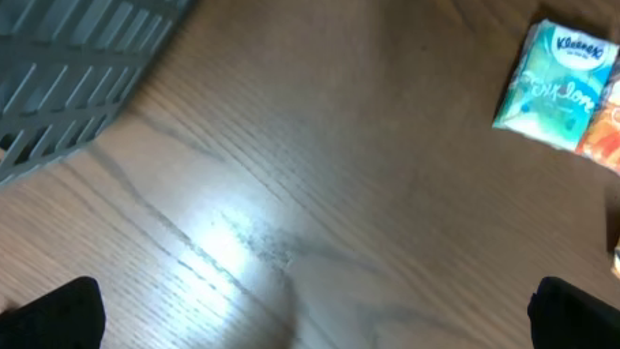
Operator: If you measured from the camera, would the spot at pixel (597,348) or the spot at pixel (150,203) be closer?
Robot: The spot at pixel (597,348)
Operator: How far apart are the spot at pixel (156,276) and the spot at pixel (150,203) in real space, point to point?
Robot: About 5.7 centimeters
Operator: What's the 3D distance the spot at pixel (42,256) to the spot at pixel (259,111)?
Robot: About 20.6 centimeters
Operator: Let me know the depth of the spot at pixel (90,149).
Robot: About 33.2 centimeters
